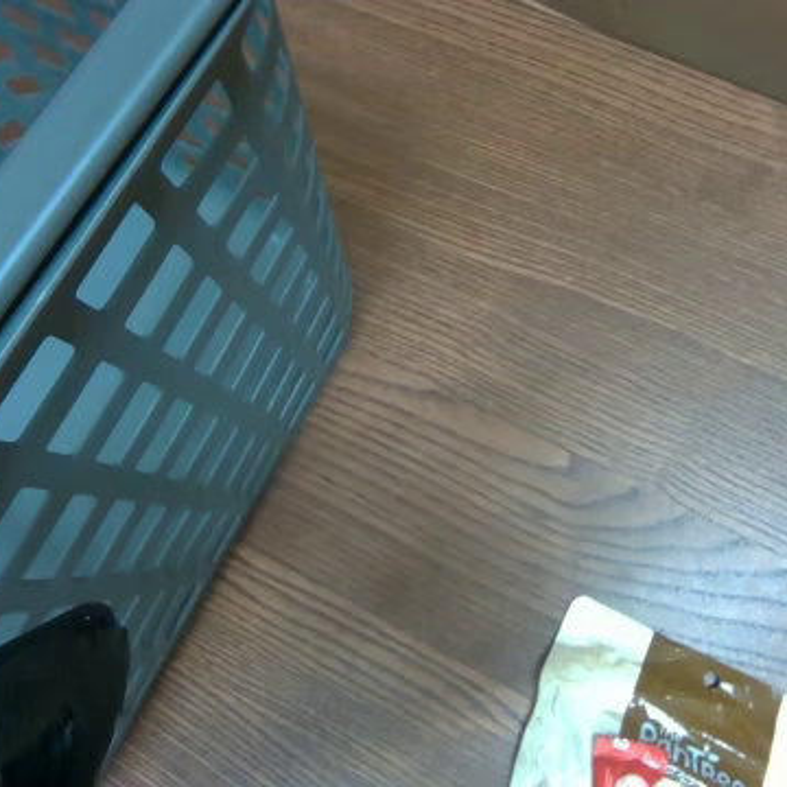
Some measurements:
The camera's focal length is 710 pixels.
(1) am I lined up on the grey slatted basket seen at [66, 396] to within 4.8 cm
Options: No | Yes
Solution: No
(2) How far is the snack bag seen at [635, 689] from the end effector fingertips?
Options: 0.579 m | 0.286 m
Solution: 0.286 m
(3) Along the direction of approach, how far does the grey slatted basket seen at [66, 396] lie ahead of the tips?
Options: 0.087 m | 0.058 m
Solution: 0.087 m
